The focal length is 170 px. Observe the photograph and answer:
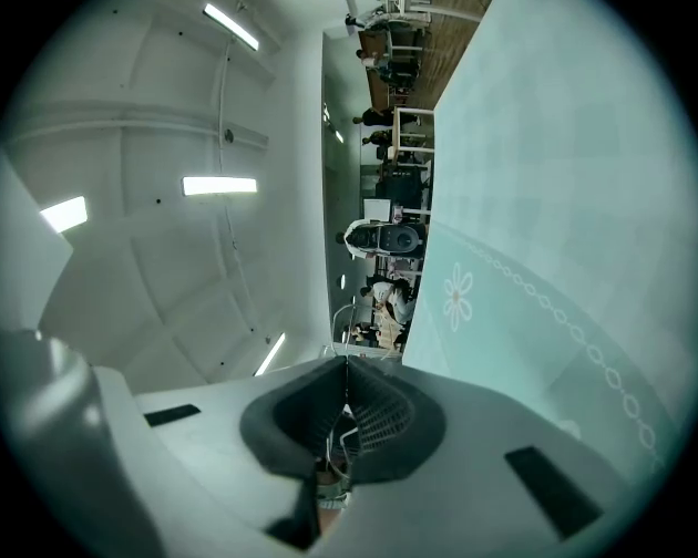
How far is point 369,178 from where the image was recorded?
586.5cm

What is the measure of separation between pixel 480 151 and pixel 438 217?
279 millimetres

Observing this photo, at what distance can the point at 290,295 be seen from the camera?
4.133 metres

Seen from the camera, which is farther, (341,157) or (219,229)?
(341,157)

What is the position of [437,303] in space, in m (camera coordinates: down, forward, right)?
(0.077, 0.481, 0.272)

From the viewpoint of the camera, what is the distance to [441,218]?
0.467 meters

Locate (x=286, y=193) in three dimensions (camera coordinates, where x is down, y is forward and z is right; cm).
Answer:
(-177.9, 311.7, -129.5)

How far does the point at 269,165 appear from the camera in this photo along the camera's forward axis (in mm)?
2886

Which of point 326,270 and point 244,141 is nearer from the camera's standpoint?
point 244,141

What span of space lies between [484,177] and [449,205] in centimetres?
18.1

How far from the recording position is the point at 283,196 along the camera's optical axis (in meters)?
3.148

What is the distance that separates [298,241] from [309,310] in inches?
71.01

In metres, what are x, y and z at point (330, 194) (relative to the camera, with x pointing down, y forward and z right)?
(-2.951, 5.426, -0.632)

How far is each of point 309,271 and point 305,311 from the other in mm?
1176

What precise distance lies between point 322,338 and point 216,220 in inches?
152.56

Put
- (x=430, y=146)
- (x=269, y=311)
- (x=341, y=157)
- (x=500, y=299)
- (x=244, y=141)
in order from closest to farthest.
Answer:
1. (x=500, y=299)
2. (x=244, y=141)
3. (x=430, y=146)
4. (x=269, y=311)
5. (x=341, y=157)

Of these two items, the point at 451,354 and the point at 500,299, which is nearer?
the point at 500,299

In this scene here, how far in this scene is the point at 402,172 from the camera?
8.438 ft

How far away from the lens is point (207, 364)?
2.229 metres

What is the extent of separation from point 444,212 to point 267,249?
393.3 cm

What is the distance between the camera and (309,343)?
449.1 cm

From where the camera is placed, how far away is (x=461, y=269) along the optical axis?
1.109ft

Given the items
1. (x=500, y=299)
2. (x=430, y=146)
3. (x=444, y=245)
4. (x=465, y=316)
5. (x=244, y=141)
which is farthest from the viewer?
(x=430, y=146)
